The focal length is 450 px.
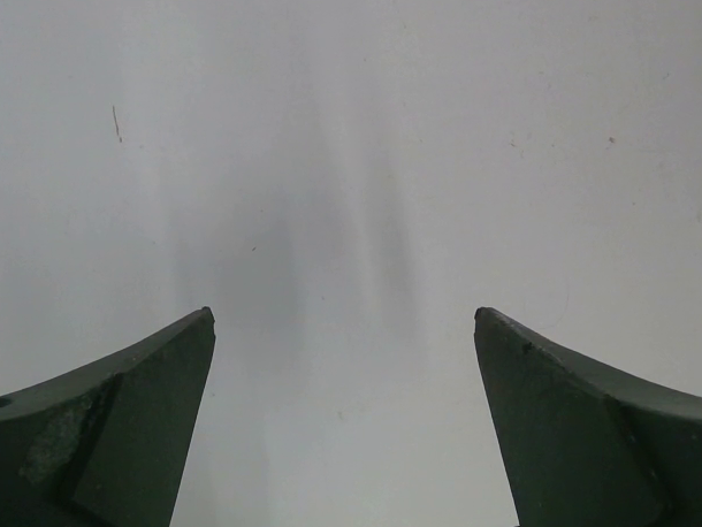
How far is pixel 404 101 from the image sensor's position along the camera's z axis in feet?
1.00

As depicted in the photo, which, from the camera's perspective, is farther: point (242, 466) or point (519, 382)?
point (242, 466)

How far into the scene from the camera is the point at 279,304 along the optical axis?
30.1 cm

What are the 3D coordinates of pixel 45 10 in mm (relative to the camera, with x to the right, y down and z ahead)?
(-208, -172, 298)

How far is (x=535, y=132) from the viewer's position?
30.9 centimetres

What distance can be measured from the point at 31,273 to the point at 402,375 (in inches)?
10.16

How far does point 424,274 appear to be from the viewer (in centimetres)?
30.5

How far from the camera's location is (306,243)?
0.30 metres

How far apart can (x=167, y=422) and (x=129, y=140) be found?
0.25 meters

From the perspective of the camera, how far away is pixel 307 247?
30.2 cm

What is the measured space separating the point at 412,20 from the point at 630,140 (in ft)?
0.57

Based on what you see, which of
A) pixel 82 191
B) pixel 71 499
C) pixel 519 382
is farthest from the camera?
pixel 82 191

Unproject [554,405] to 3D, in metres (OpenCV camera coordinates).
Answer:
(0.042, 0.029, 0.093)

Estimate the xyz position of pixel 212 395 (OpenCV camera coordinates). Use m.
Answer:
(-0.093, 0.088, 0.298)

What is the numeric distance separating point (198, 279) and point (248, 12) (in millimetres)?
186

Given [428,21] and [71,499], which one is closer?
[71,499]

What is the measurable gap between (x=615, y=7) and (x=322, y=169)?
0.777ft

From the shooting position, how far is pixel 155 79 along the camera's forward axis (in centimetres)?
30.0

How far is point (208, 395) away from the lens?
298 millimetres

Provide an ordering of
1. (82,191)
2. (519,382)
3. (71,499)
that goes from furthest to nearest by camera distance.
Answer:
(82,191), (519,382), (71,499)

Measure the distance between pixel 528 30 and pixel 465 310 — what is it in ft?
0.66

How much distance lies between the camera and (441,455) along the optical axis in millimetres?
304
